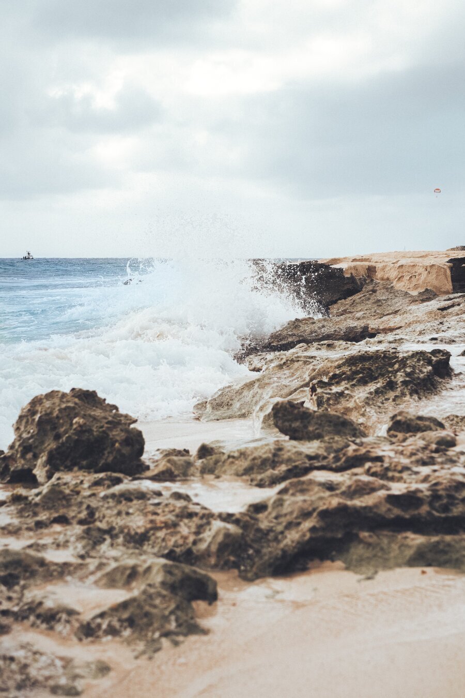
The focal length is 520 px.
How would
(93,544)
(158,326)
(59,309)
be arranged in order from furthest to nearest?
(59,309), (158,326), (93,544)

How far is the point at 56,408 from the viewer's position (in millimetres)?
3037

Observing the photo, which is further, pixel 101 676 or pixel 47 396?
pixel 47 396

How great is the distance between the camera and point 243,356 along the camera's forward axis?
910 cm

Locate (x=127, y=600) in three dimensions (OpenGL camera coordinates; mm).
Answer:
(-343, -817, -1695)

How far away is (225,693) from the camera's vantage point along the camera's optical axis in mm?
1434

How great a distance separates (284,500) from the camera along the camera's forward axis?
2229mm

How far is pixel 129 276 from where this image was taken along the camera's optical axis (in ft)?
112

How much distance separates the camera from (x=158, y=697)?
4.65ft

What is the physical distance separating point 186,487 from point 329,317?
8.46m

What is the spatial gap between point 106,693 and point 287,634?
22.3 inches

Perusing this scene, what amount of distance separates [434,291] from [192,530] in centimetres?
981

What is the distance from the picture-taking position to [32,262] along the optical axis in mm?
65250

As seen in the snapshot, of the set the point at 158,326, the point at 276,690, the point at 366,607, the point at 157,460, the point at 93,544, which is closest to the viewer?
the point at 276,690

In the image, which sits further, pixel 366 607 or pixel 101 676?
pixel 366 607

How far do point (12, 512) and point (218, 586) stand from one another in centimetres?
109

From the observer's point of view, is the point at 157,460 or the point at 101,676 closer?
the point at 101,676

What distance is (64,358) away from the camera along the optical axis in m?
8.46

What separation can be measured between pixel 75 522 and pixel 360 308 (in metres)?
9.31

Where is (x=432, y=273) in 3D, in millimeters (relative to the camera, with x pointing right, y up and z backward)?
(4215, 1594, -10953)

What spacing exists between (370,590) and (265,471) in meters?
0.87

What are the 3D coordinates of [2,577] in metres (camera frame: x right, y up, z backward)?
(-0.81, -0.80, -1.83)

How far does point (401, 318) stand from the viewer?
8477 millimetres
